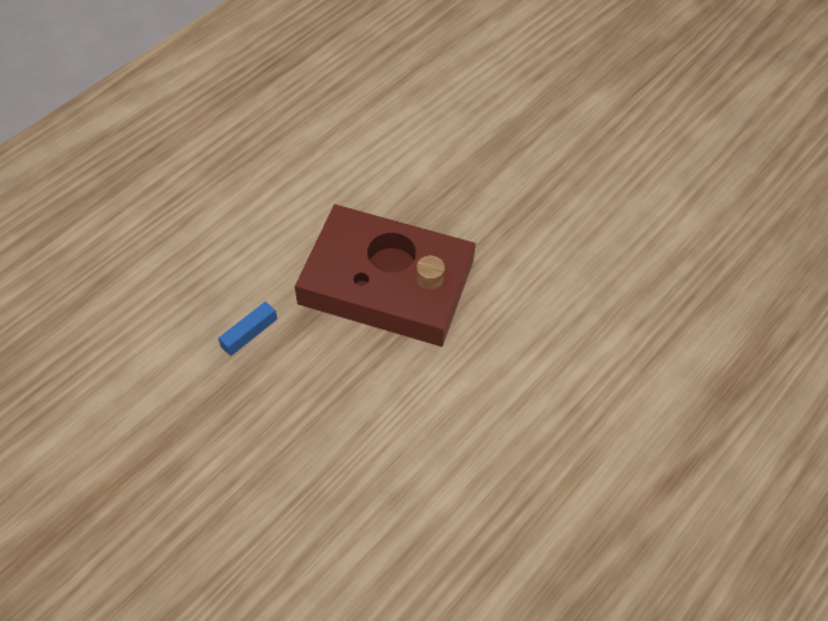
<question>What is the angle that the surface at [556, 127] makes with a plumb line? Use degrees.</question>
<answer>90</answer>
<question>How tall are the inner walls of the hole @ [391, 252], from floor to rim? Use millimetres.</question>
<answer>27</answer>
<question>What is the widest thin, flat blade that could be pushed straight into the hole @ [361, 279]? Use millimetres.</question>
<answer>15</answer>
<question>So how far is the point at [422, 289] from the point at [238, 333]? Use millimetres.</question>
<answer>180</answer>
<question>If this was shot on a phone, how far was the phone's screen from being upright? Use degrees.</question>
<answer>58</answer>
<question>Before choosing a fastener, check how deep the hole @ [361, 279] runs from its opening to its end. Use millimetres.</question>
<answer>15</answer>
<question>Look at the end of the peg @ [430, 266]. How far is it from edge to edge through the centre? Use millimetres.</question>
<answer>26</answer>
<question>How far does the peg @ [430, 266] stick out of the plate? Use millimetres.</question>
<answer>19</answer>
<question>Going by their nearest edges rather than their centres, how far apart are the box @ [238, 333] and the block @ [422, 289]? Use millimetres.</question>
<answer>26</answer>
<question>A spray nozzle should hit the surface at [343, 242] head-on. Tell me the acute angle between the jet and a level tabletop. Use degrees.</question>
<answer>90</answer>
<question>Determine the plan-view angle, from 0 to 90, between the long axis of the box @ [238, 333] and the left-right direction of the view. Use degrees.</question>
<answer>46</answer>
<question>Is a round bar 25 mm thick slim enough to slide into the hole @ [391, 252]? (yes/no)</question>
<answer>yes</answer>
